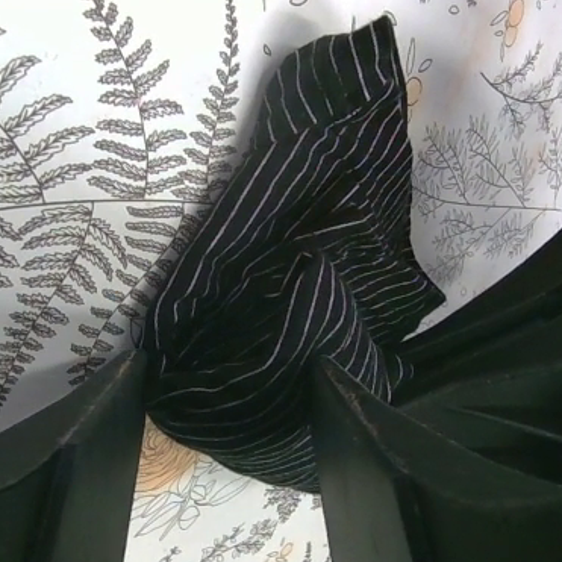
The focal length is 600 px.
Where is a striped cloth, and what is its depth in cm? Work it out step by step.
Position in the image: (297, 271)
Edges: (218, 459), (405, 106)
Apparent span = √((405 - 218)² + (459 - 106)²) = 399 px
Real span ≈ 10.9 cm
Depth = focal length · real span / apparent span = 600 · 10.9 / 399 = 16.4 cm
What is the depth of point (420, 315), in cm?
20.4
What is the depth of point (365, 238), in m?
0.173
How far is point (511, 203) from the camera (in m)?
0.271
